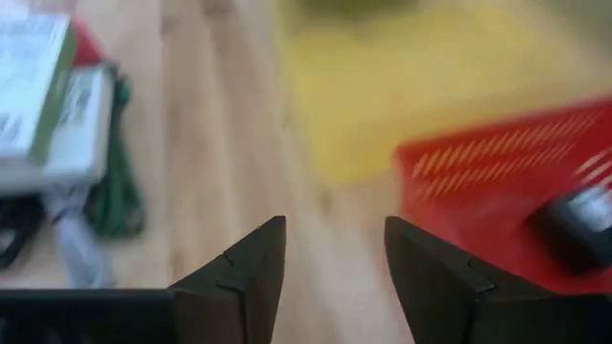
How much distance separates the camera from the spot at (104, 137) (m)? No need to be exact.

0.20

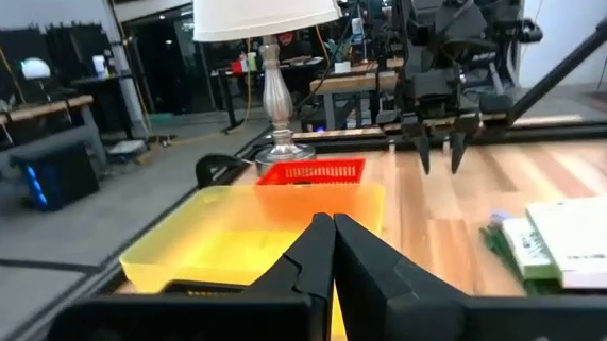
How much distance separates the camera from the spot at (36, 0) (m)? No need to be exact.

3.36

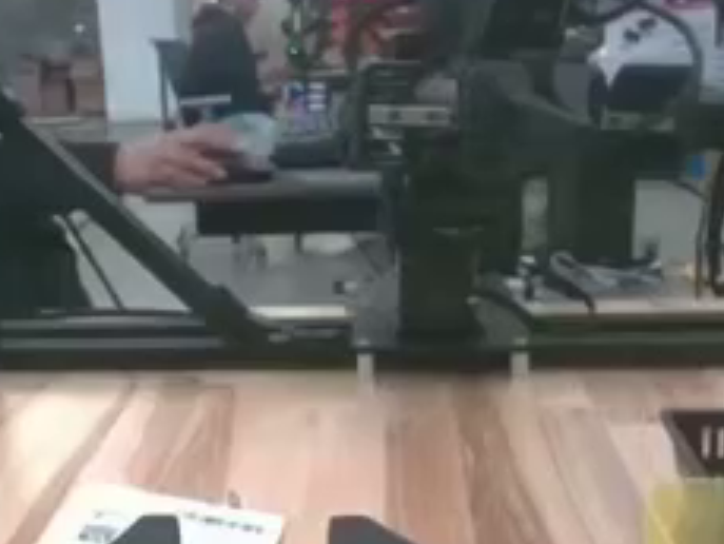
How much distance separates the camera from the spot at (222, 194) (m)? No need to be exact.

1.23

